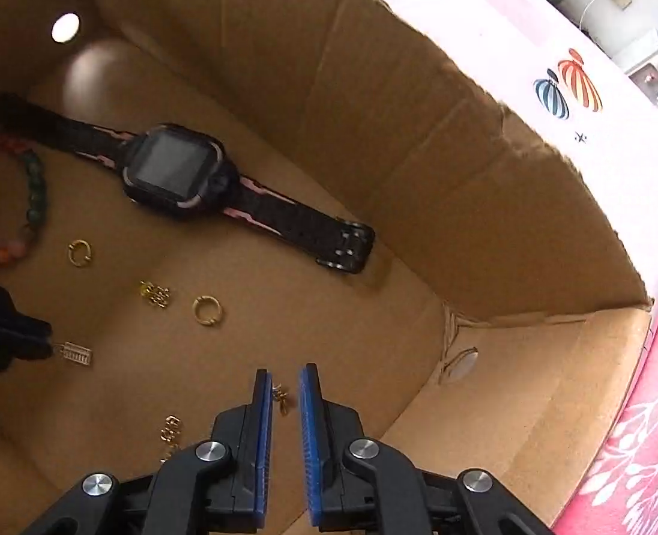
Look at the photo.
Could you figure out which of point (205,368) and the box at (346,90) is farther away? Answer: My answer is point (205,368).
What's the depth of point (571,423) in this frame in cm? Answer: Approximately 7.7 centimeters.
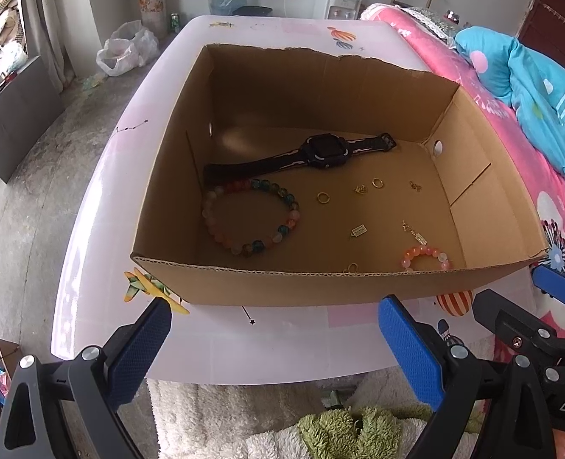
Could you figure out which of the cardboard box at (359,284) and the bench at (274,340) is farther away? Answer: My answer is the bench.
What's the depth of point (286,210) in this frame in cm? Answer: Approximately 24.1 centimeters.
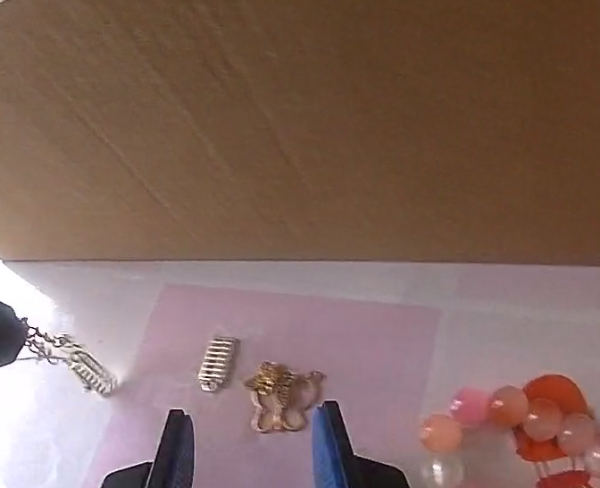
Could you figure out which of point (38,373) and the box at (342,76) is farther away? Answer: My answer is point (38,373).
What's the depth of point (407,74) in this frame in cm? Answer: Approximately 9.7 centimeters.
